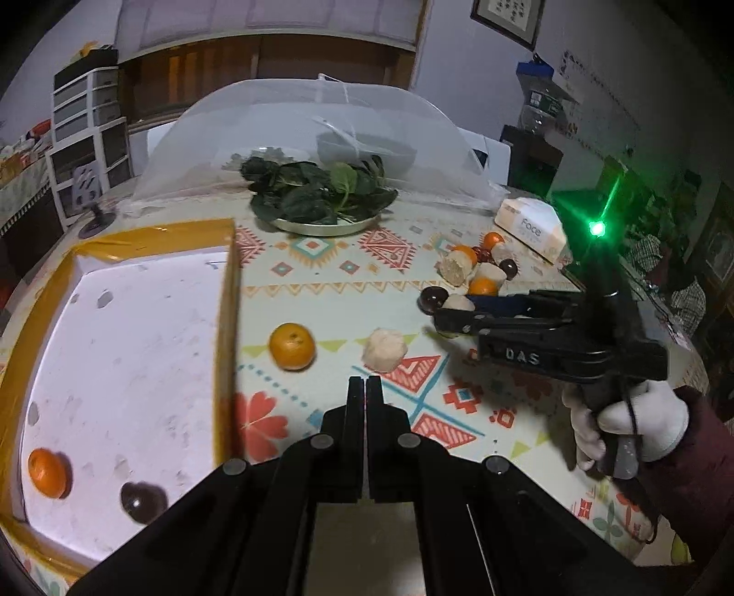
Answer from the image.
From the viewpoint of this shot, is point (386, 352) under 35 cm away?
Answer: Yes.
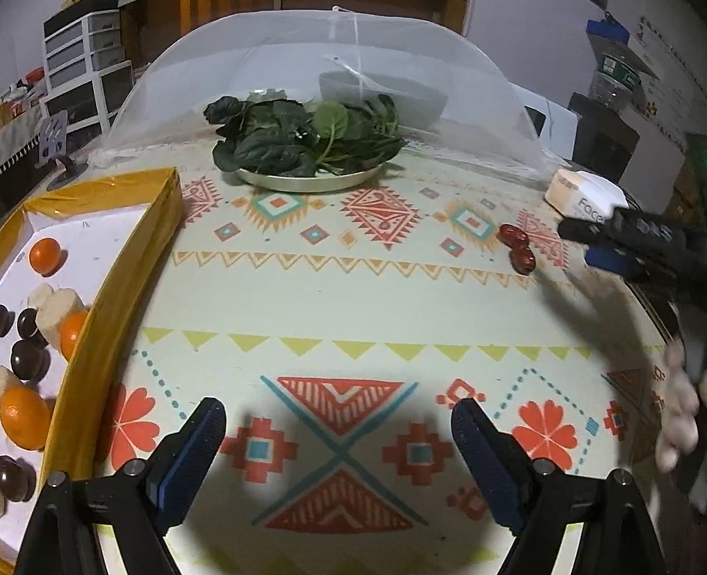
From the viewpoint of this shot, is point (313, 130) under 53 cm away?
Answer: Yes.
